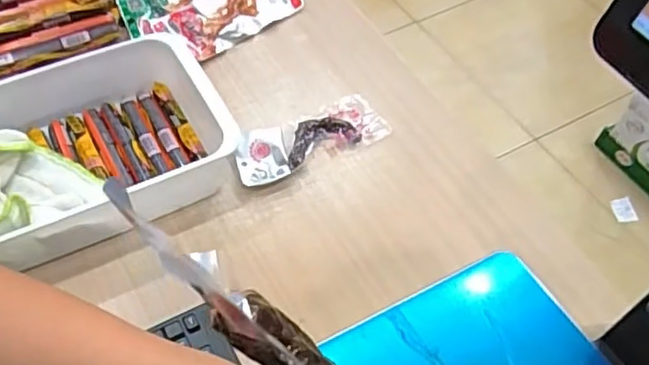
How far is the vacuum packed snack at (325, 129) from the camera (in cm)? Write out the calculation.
Edges: (236, 166), (380, 115)
Real size ≈ 18.4 cm
Size in pixels = √((380 − 236)² + (166 − 115)²) = 153 px
Focal length ≈ 640 px
Distance = focal length × real size / size in pixels = 640 × 18.4 / 153 = 77.0 cm
